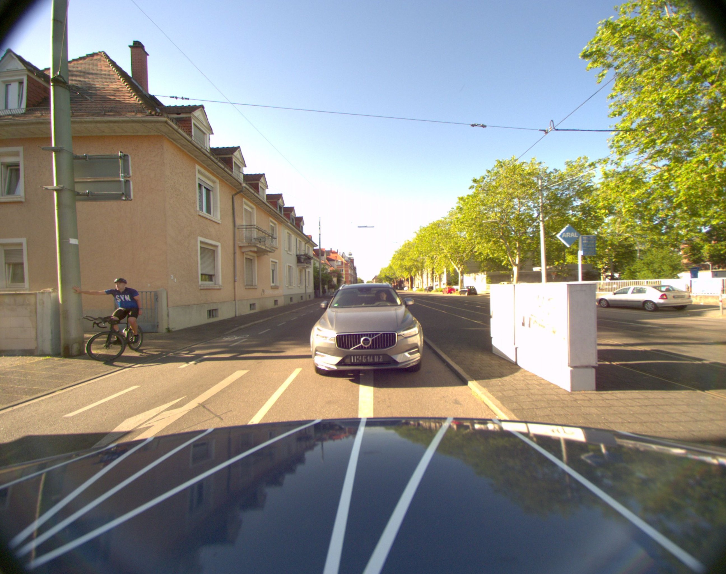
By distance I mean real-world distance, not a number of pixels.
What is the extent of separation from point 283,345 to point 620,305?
19.4m

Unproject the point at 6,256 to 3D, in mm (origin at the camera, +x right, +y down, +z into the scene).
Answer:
(-13269, -1225, 9447)

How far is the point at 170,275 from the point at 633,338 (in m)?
14.7

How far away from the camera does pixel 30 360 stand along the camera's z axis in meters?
5.77

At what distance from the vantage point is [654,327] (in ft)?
27.6

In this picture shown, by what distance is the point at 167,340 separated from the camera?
28.3ft

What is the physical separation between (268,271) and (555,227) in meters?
27.8

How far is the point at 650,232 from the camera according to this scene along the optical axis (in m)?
41.6

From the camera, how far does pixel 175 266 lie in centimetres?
979

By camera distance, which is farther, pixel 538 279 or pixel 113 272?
pixel 538 279

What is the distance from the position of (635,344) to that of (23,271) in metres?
19.5

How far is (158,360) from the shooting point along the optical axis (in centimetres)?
651

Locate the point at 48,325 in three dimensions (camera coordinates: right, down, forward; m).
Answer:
(-7.19, 0.81, 5.80)

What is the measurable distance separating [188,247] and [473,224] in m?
26.4

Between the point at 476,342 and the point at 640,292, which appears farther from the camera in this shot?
the point at 640,292

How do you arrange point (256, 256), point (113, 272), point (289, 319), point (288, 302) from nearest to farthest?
point (113, 272)
point (289, 319)
point (256, 256)
point (288, 302)

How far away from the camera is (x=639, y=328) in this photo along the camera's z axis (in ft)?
26.7

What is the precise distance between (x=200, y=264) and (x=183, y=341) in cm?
424

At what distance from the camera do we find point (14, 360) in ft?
19.0

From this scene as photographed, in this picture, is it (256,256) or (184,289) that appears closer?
(184,289)

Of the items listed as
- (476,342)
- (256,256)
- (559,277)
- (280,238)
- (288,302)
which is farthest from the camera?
(559,277)

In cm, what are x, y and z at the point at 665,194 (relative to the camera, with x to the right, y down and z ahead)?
(1447, -456, 1224)

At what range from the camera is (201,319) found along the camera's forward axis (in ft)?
36.4
